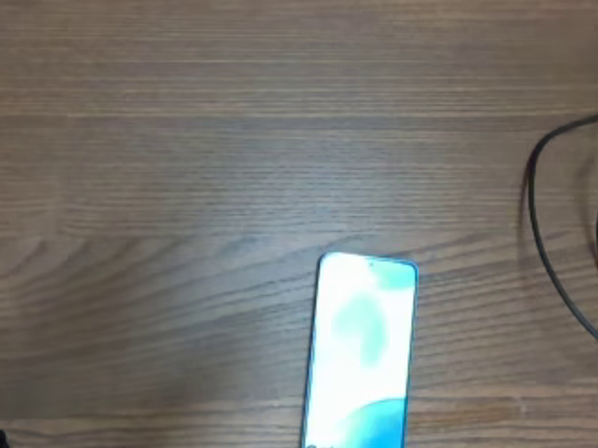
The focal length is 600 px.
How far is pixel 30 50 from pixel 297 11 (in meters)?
0.203

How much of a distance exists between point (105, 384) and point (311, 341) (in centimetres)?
15.0

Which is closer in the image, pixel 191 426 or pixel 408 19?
pixel 191 426

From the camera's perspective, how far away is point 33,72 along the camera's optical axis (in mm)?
438

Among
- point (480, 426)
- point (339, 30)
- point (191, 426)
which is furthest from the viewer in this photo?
point (339, 30)

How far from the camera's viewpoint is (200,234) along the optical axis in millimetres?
439

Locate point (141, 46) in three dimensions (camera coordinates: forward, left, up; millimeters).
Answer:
(454, 118, 133)

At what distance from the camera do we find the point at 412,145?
1.563 ft

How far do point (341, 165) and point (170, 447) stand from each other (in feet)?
0.795

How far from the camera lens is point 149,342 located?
0.421m

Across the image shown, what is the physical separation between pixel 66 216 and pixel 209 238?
0.102 meters

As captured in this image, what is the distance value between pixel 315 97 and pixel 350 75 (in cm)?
3.4

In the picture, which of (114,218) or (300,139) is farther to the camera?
(300,139)

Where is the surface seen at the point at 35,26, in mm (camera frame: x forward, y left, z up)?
(443, 194, 145)

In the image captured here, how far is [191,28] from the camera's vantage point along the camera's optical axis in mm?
462

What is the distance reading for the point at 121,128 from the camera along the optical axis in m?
0.442

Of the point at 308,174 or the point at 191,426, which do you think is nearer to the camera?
the point at 191,426

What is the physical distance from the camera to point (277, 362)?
17.05 inches

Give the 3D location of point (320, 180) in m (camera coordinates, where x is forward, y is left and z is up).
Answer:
(0.460, -0.017, 0.033)

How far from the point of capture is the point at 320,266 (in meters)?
0.442

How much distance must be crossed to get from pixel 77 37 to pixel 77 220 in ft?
0.450

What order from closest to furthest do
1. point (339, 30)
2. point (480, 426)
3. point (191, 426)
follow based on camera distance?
point (191, 426)
point (480, 426)
point (339, 30)

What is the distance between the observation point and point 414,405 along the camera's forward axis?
445 millimetres
